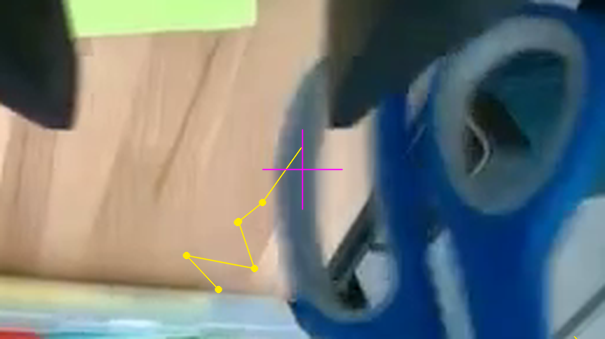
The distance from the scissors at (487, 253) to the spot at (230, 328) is 27.5 centimeters.
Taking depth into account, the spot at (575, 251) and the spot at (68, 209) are 186.0 centimeters apart.
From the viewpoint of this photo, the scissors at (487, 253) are 14.2 centimeters away.
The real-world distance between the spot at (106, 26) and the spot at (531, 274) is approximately 19.9 centimeters.
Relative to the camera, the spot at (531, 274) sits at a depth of 13.6 centimeters.
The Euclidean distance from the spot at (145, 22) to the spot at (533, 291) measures 19.4 centimeters.
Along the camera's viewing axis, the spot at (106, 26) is 28.3 centimeters out.
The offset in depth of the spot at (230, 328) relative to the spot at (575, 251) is -160.6 centimeters.
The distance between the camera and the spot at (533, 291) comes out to 13.5 centimeters.
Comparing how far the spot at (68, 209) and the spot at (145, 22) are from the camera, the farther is the spot at (68, 209).
